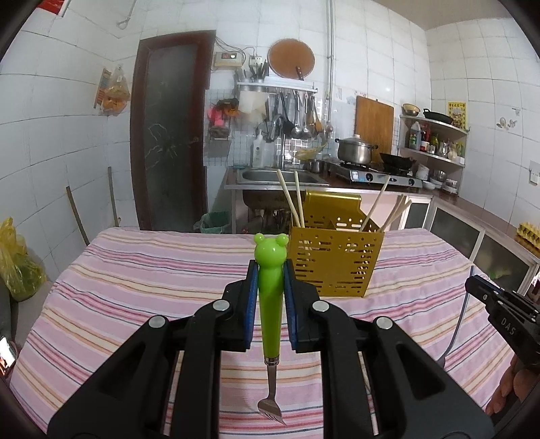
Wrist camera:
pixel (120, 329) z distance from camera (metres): 0.21
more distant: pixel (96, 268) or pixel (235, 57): pixel (235, 57)
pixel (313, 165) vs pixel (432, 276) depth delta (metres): 1.18
